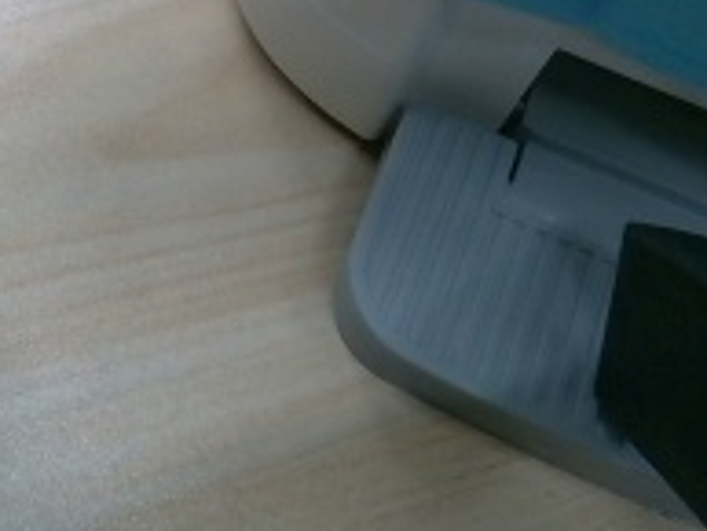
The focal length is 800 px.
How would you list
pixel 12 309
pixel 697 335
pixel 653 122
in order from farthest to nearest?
pixel 653 122 > pixel 12 309 > pixel 697 335

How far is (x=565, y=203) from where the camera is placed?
127mm

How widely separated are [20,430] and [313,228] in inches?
2.19

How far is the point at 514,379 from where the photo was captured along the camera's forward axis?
0.373 ft

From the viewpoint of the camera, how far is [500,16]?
0.107 m

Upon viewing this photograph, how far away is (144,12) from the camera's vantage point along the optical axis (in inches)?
5.61

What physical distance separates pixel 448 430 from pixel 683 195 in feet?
0.148

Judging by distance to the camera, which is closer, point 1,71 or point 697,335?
point 697,335

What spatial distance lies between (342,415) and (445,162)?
0.041 m

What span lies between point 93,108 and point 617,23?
0.081 m

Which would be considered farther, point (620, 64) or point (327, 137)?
point (327, 137)

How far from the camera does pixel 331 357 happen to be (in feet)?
0.402

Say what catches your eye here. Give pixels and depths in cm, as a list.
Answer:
- ribbed grey pedal (470, 298): 11.9 cm

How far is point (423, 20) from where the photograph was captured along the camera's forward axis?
0.111 m

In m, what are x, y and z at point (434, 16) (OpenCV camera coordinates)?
(0.011, -0.034, 0.110)

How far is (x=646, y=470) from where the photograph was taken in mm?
105

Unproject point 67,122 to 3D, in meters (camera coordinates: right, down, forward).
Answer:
(-0.048, -0.024, 0.127)

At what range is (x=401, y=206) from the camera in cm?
12.1
